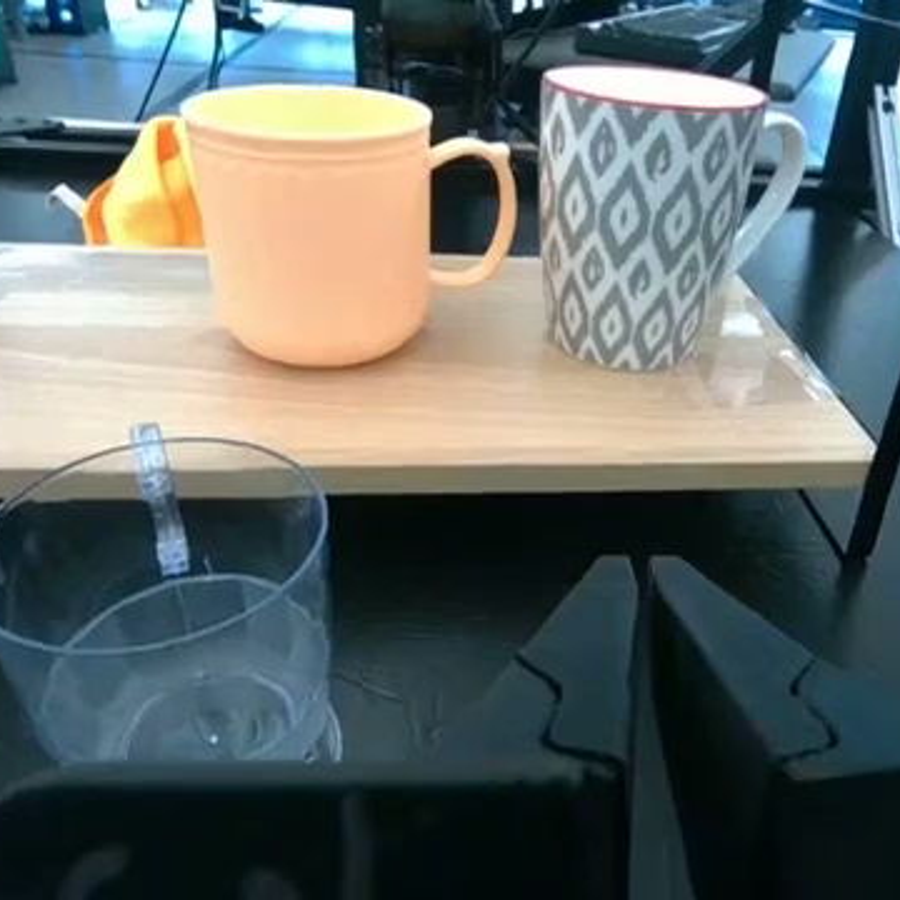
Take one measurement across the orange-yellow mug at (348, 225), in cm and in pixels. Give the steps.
True size ≈ 11.0 cm
Edge pixels: (348, 88), (348, 363)
Size in pixels = 363 − 88 = 275 px
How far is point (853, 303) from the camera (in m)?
0.548
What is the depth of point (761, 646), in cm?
7.8
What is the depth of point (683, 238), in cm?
29.9
